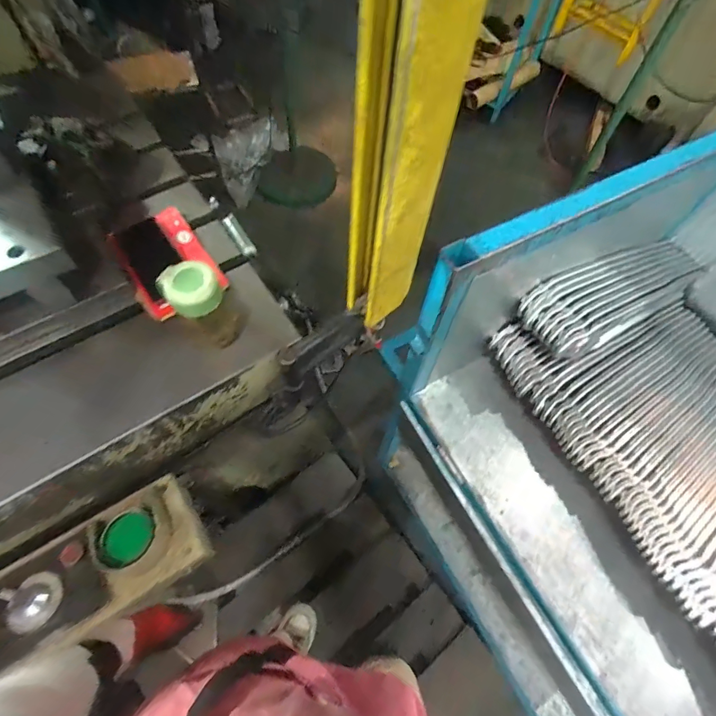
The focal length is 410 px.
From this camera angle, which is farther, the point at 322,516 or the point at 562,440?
the point at 322,516

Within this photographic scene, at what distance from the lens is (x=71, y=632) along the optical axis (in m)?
0.538

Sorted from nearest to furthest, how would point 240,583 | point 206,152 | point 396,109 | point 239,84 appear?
point 396,109
point 240,583
point 206,152
point 239,84

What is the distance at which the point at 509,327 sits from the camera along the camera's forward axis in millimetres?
824

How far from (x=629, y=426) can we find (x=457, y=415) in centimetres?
30.0

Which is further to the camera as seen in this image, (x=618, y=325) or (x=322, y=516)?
(x=322, y=516)

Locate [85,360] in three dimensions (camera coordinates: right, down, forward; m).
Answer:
(-0.419, 0.004, 0.637)

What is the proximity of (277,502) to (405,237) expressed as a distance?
112.8 centimetres

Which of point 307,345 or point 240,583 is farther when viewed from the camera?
point 240,583

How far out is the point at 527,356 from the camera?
0.812 metres

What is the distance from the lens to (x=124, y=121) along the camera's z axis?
0.695 m

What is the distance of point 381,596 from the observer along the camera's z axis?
1.284 meters

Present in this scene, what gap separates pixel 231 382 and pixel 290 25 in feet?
5.896

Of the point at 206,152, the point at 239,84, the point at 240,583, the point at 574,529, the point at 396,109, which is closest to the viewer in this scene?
the point at 396,109

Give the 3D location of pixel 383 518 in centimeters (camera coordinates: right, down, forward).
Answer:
(8.3, 52.2, 134.6)

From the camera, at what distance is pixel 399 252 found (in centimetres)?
45.2

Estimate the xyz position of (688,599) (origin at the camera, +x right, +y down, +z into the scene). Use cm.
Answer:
(50.8, 37.1, 63.7)

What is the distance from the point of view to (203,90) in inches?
85.73

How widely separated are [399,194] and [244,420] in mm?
548

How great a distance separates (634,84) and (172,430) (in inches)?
69.32

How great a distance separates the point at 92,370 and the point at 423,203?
0.572m

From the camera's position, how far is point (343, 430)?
1.647 metres

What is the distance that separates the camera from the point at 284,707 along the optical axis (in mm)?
395
